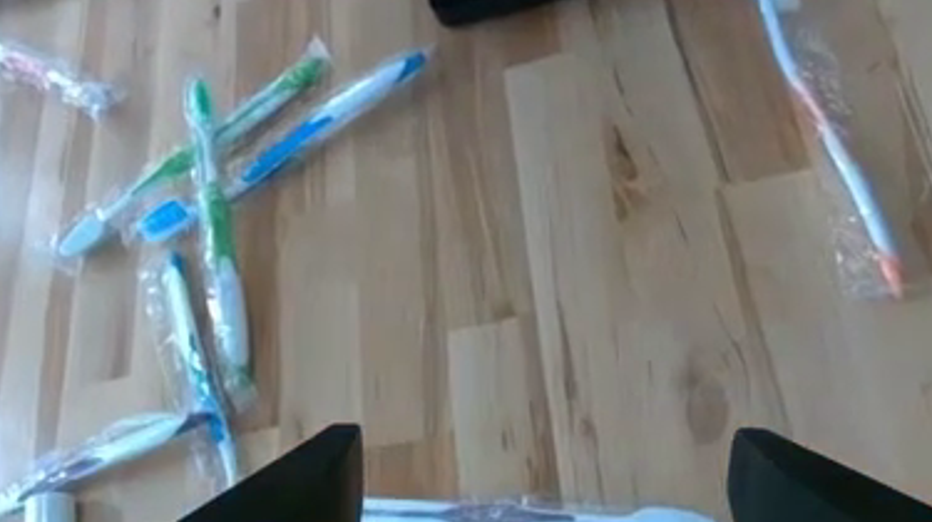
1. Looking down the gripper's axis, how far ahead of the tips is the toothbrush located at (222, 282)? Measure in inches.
12.0 in
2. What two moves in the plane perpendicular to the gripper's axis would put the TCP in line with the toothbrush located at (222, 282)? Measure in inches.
Left: 5.7 in, down: 2.3 in
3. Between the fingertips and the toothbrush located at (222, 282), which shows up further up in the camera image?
The toothbrush located at (222, 282)
